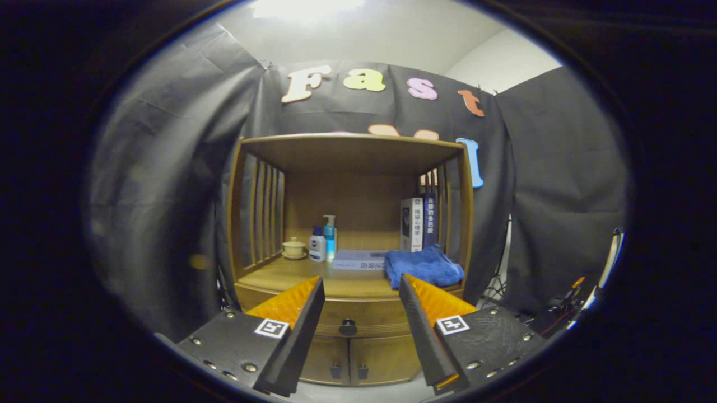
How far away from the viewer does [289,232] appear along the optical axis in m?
0.672

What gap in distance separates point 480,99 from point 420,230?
4.784 feet

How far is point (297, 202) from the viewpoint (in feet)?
2.236

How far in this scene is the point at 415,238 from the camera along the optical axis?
0.527 meters

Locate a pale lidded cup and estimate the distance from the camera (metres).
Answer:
(293, 247), 0.573 metres

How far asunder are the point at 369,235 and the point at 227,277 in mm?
688

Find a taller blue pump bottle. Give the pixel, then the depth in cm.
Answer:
(330, 237), 61.0 cm

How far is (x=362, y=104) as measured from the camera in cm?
86.1

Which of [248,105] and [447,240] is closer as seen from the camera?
[447,240]

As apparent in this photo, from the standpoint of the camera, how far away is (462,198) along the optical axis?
391 millimetres

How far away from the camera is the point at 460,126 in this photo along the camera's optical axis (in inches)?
36.73

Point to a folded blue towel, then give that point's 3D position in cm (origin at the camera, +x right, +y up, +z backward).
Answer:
[424,267], at (13.7, -14.9, -37.5)

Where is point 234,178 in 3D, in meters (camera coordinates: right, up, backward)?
(-0.295, 0.081, -0.342)

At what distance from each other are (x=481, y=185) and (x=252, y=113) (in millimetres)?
1364

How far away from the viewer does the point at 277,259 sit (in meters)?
0.565

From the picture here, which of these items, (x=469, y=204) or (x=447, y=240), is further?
(x=447, y=240)

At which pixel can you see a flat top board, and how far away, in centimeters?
(350,146), 42.9 centimeters

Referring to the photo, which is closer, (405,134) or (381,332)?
(381,332)

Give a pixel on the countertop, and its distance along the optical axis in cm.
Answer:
(291,274), 44.6 cm

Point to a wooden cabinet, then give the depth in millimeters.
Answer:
(350,341), 303 millimeters

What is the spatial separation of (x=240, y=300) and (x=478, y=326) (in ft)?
1.558

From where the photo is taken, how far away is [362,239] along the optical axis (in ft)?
2.252

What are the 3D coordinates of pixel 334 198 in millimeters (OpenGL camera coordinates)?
(-108, 46, -692)
